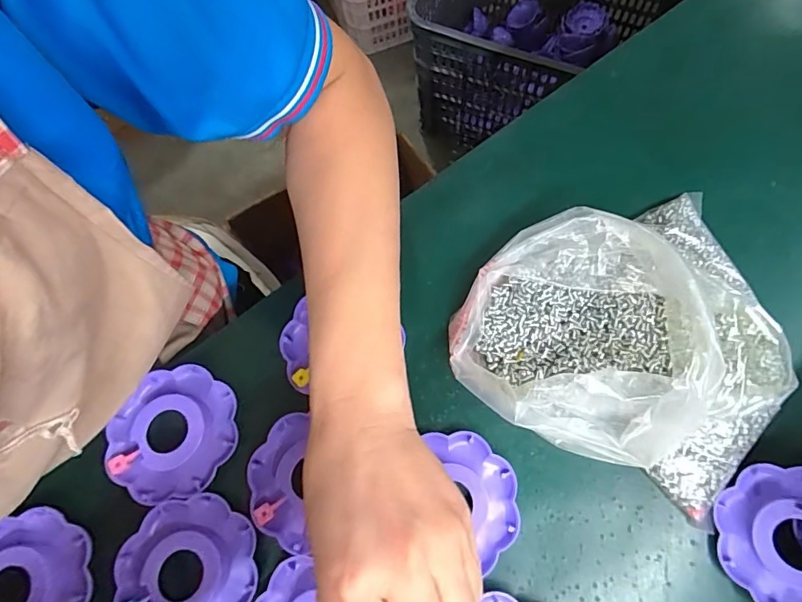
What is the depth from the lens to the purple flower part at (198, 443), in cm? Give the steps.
Edges: (157, 370), (157, 505)
Real size across the line of sight ≈ 9.1 cm
Apparent size = 505 − 370 = 135 px
Focal length ≈ 470 px
Distance from the camera = focal length × real size / apparent size = 470 × 9.1 / 135 = 31.7 cm
